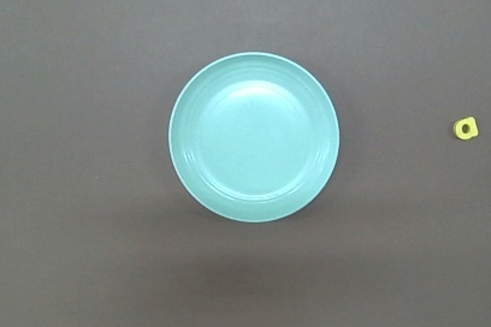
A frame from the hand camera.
width check, the pale mint-green plate located at (252,129) vs 400 mm: is it wider No
